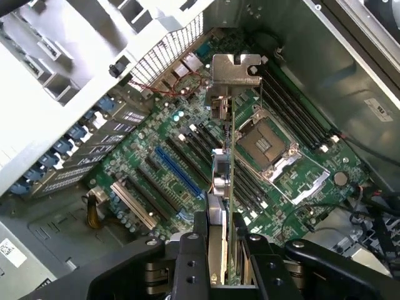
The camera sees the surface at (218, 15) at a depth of 27 cm.
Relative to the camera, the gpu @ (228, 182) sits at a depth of 16 cm.
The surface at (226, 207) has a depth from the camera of 15 cm.
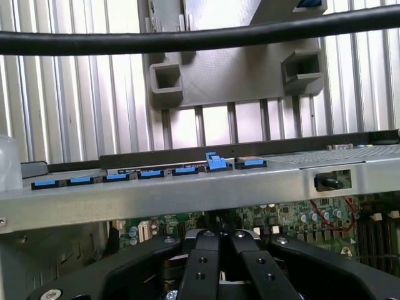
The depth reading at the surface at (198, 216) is 28 cm.
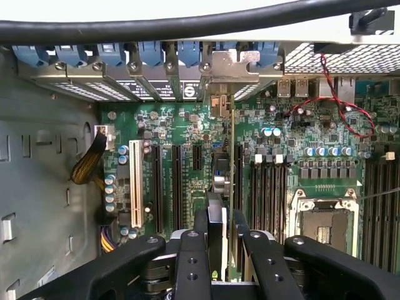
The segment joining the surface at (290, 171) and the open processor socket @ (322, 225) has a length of 7 cm.
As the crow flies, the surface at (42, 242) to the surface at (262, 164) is 19 cm.
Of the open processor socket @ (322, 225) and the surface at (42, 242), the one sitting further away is the open processor socket @ (322, 225).
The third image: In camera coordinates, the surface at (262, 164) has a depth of 25 cm.
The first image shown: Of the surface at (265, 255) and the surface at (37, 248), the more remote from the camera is the surface at (37, 248).
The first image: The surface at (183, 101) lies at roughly 36 cm from the camera.
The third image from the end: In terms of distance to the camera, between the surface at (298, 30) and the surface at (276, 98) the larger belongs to the surface at (276, 98).
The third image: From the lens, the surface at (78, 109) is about 21 cm away.
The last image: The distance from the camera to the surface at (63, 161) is 19 cm.
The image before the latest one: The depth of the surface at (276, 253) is 10 cm.
